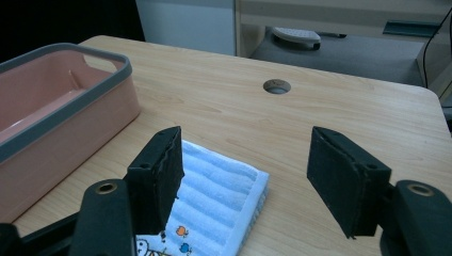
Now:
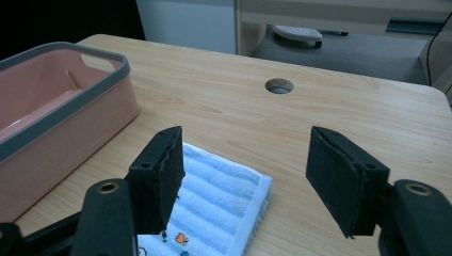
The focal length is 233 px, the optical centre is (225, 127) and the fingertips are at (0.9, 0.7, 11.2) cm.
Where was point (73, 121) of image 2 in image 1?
[77, 119]
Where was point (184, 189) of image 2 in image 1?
[185, 184]
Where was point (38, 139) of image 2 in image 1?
[45, 136]
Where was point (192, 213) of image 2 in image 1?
[192, 208]
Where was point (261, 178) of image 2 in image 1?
[259, 174]
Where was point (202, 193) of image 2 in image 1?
[201, 189]
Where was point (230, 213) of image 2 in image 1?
[229, 207]
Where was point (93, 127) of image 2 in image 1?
[96, 125]
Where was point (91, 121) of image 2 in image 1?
[94, 119]
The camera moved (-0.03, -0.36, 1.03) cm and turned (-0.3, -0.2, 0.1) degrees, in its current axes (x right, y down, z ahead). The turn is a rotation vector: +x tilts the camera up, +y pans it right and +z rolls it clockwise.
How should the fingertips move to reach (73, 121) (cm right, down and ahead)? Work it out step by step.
Match in image 1: (77, 119)
Lens distortion: small
Without the rotation = (77, 119) rotated by (0.3, 0.2, -0.1) degrees = (78, 118)
Disparity in x = 78 - 73 = 5 px, too small to triangulate
Depth ~ 26.3 cm
Right of the camera ~ -17.4 cm
Down from the camera ~ -0.8 cm
Offset = (right, down, depth) - fingertips = (-17.4, -0.8, 26.3) - (0.9, 0.7, 11.2) = (-18.3, -1.5, 15.1) cm
Would closing now pinch that exact spot? no
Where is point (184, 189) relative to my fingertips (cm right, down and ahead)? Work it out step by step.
Match in image 1: (185, 184)
Lens distortion: small
Without the rotation = (185, 184) rotated by (0.3, 0.2, -0.1) degrees = (186, 183)
Disparity in y = 183 - 189 = -6 px, too small to triangulate
Depth ~ 24.5 cm
Right of the camera = (x - centre x) * depth / focal length = (184 - 225) * 24.5 / 233 = -4.3 cm
Down from the camera = (y - centre y) * depth / focal length = (189 - 127) * 24.5 / 233 = 6.5 cm
Offset = (right, down, depth) - fingertips = (-4.3, 6.5, 24.5) - (0.9, 0.7, 11.2) = (-5.2, 5.8, 13.3) cm
Would closing now pinch that exact spot? no
